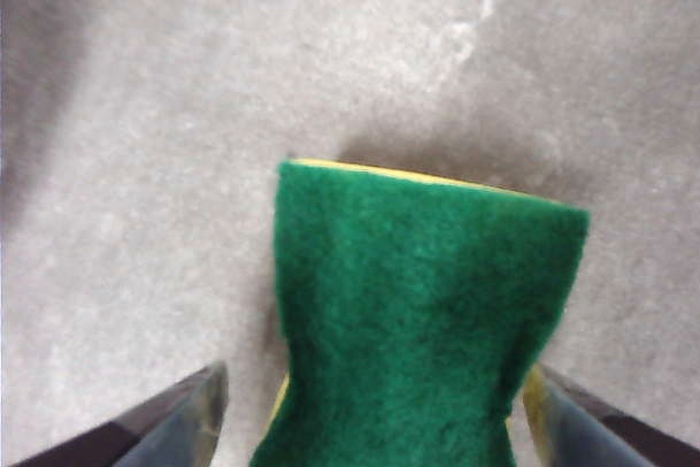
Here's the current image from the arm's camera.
Relative to the gripper's fingertips, the sponge is positioned 0.009 meters right, 0.033 meters up and 0.019 meters back.
